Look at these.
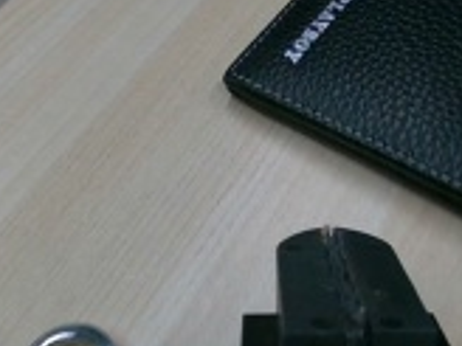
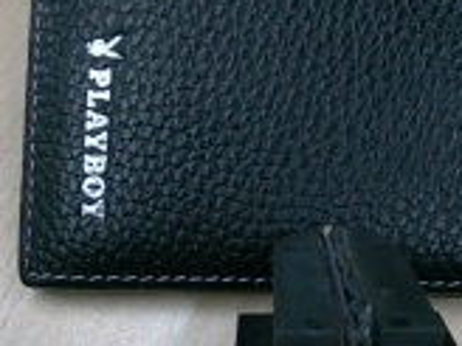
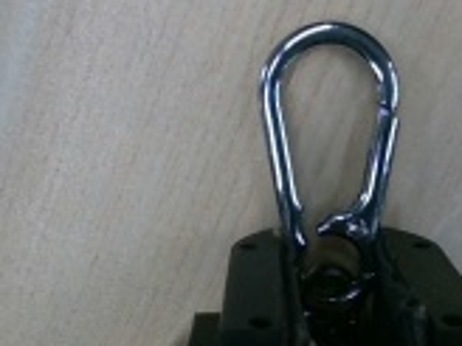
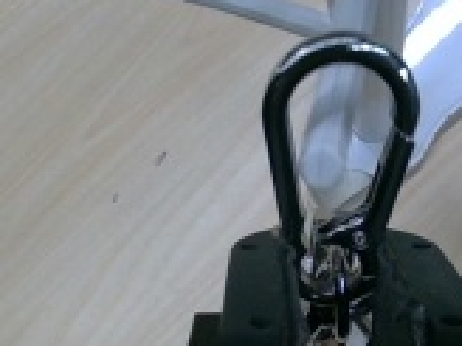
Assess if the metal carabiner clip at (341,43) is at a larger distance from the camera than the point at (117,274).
No.
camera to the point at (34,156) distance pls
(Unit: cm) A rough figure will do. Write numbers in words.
Thirty-six centimetres.
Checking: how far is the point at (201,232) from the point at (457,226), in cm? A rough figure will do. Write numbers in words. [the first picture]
Six centimetres.
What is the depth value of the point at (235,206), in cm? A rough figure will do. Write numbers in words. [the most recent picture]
Thirty-three centimetres.
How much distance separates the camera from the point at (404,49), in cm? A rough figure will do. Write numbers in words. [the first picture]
Sixteen centimetres.
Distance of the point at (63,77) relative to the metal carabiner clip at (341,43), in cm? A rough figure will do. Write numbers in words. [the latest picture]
Thirty centimetres.
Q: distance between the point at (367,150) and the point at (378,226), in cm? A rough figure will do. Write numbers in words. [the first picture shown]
Two centimetres.
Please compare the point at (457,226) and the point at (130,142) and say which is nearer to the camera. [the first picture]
The point at (457,226).
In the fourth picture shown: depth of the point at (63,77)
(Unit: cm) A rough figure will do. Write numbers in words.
Thirty-six centimetres.
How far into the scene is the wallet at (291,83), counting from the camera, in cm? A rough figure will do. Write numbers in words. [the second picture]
Twelve centimetres.
